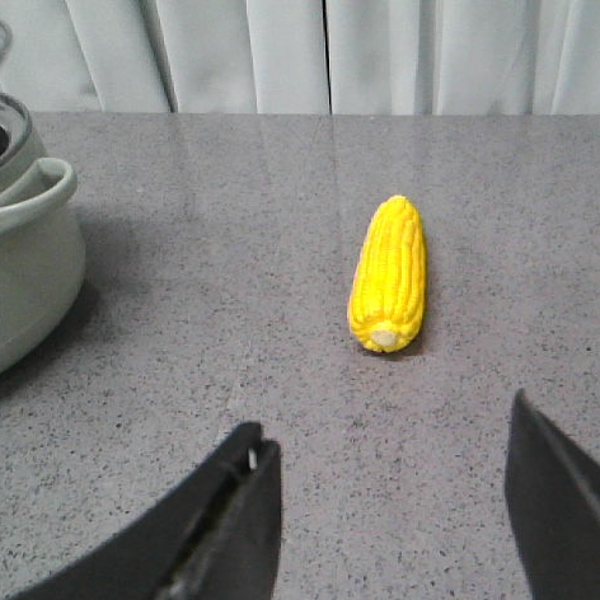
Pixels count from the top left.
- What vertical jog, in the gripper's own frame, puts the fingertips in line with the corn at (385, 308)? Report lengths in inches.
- down by 3.2 inches
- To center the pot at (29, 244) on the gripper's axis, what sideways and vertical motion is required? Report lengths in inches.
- left by 8.5 inches, down by 1.5 inches
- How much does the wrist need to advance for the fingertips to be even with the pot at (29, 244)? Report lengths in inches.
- ~10.6 inches
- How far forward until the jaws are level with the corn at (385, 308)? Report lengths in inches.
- ~10.9 inches
